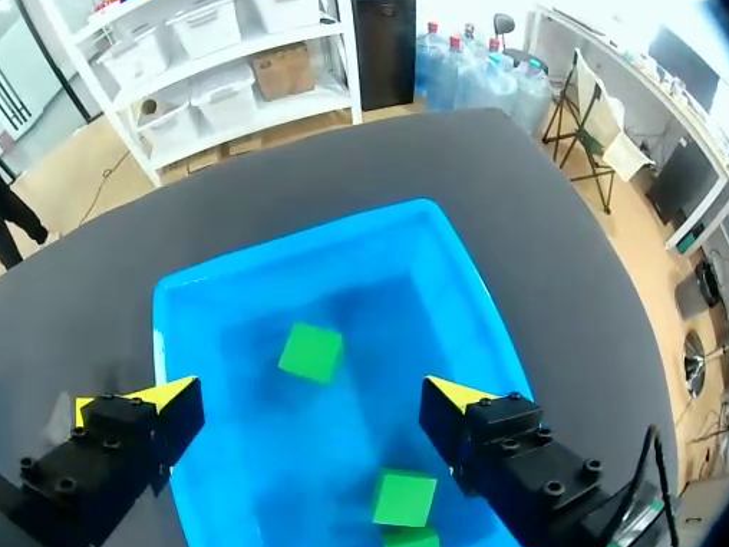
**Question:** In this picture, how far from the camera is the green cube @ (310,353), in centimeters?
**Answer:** 16.6 cm

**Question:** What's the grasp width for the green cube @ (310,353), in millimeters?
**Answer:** 31 mm

